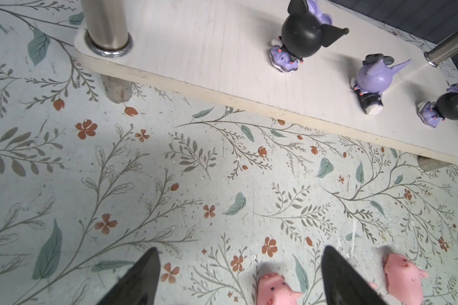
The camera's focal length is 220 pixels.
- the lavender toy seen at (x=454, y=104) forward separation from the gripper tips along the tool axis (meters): 0.178
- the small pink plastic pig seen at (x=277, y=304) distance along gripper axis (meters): 0.035
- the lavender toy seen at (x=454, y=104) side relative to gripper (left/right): right
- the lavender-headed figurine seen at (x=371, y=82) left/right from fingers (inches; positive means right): 5.5
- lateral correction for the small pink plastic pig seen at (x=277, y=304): right
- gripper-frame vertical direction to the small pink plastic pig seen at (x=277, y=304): down
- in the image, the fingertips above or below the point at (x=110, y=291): above
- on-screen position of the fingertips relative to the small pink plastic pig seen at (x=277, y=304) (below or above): above
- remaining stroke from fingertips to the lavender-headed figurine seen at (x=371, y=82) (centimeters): 16.4
